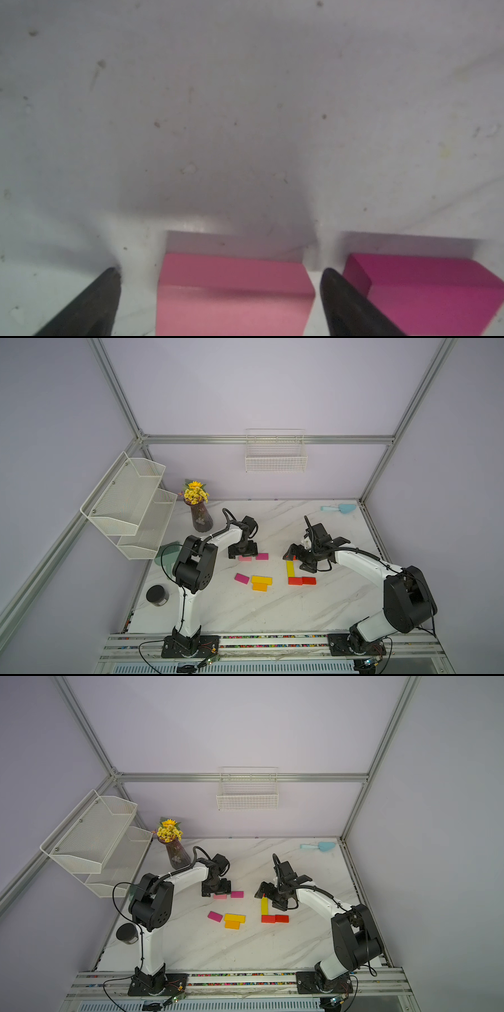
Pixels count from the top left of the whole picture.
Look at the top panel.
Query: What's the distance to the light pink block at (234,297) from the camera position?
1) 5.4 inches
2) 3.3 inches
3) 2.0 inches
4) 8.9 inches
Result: 2
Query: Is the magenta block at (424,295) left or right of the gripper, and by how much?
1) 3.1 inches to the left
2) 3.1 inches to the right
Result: 2
